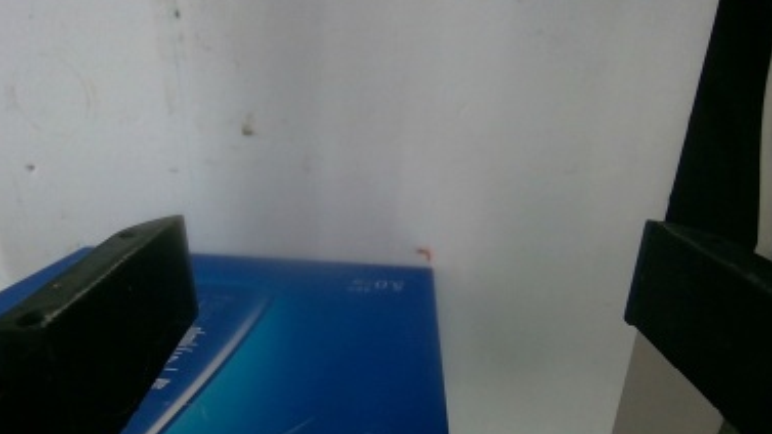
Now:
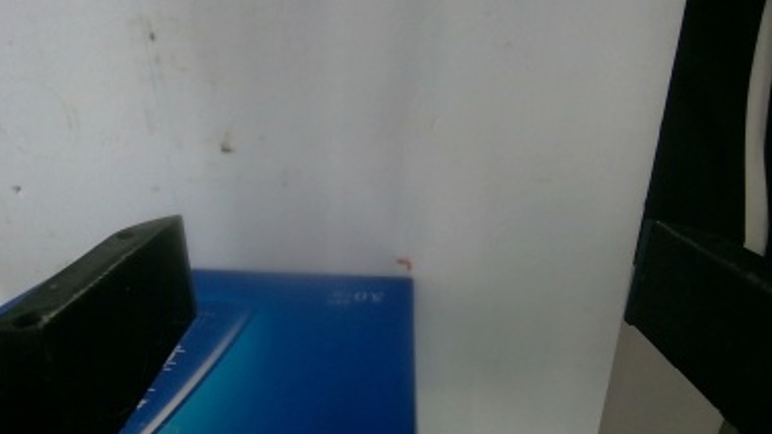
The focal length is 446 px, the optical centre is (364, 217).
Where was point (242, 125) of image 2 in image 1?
[265, 108]
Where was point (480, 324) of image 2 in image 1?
[497, 317]
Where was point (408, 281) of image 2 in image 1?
[428, 271]
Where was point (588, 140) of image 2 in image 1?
[616, 132]
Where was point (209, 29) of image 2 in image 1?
[236, 8]
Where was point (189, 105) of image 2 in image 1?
[212, 85]
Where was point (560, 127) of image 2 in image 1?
[587, 119]
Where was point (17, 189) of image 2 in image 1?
[30, 168]
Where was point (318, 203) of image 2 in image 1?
[339, 190]
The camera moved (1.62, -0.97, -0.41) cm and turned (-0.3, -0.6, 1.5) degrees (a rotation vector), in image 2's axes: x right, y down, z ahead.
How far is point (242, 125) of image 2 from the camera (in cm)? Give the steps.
In image 1: (265, 108)
Lens distortion: small
With the camera's turn undone = (265, 108) rotated by (0.3, 0.6, -1.5) degrees = (267, 108)
Disparity in x = 267 - 242 = 25 px
Pixels from centre = 267 - 364 = -97 px
Depth = (focal length × move right - pixels from centre × move ahead) / disparity = (446 × 1.62 - (-97) × (-0.41)) / 25 = (722.52 - 39.77) / 25 = 682.75 / 25 = 27.3 cm
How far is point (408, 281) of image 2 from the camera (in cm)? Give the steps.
In image 1: (428, 271)
Lens distortion: small
With the camera's turn undone = (428, 271) rotated by (0.3, 0.6, -1.5) degrees = (434, 267)
Disparity in x = 434 - 408 = 26 px
Pixels from centre = 434 - 364 = 70 px
Depth = (focal length × move right - pixels from centre × move ahead) / disparity = (446 × 1.62 - 70 × (-0.41)) / 26 = (722.52 - (-28.7)) / 26 = 751.22 / 26 = 28.9 cm
